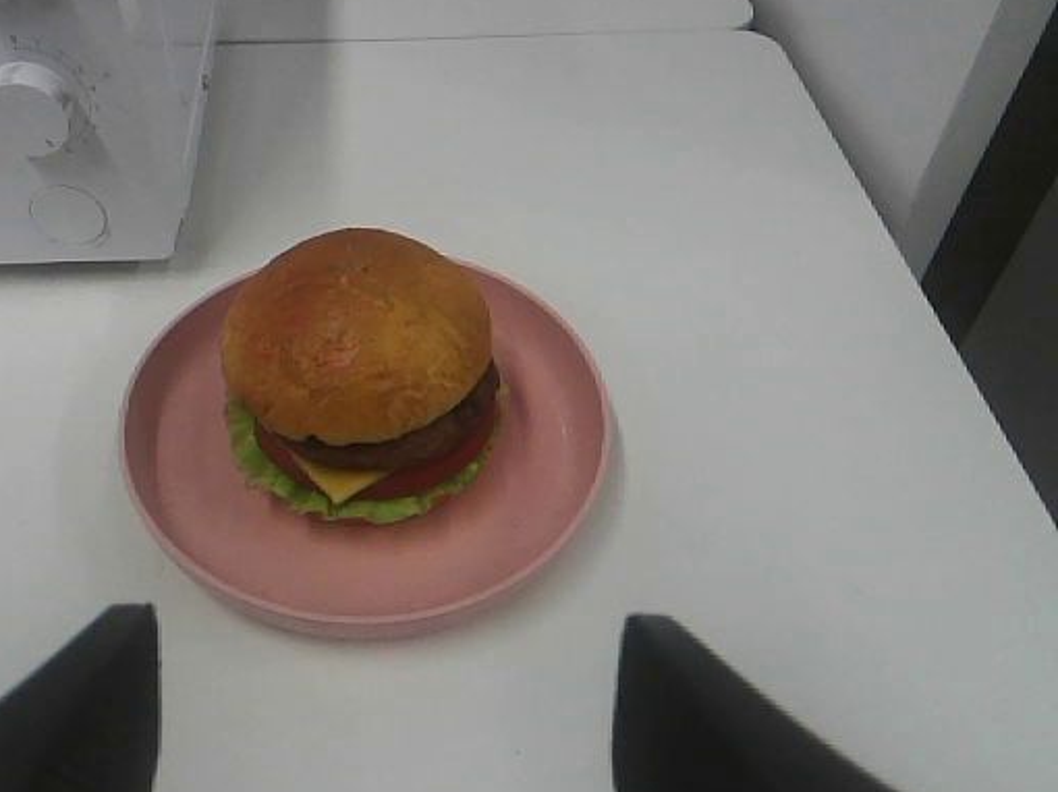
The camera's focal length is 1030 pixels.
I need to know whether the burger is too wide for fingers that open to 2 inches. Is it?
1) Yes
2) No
1
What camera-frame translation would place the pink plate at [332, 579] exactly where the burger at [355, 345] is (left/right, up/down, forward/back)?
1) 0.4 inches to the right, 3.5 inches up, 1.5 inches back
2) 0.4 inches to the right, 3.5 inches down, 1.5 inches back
1
